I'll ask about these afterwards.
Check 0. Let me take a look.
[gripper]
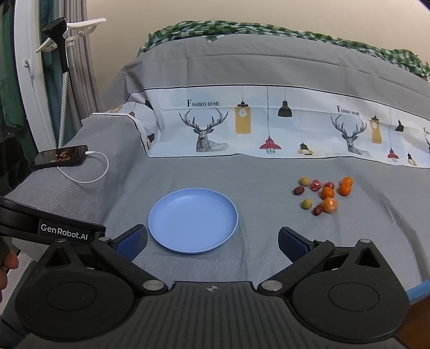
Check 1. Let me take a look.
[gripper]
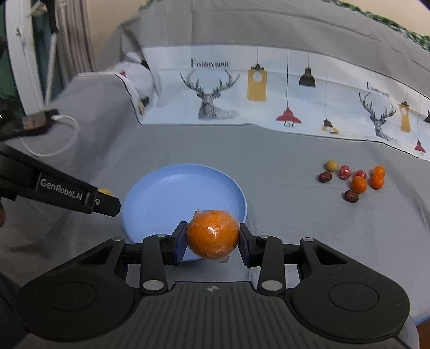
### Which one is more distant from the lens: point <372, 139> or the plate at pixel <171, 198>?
point <372, 139>

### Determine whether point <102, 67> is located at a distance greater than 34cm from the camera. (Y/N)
Y

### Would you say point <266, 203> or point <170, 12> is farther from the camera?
point <170, 12>

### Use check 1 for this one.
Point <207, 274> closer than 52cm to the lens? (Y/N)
Y

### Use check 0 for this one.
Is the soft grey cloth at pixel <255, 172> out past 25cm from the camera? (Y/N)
Y

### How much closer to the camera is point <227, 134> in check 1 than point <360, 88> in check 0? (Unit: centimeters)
11.0cm

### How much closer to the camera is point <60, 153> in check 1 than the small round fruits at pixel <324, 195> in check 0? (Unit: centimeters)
20.6cm

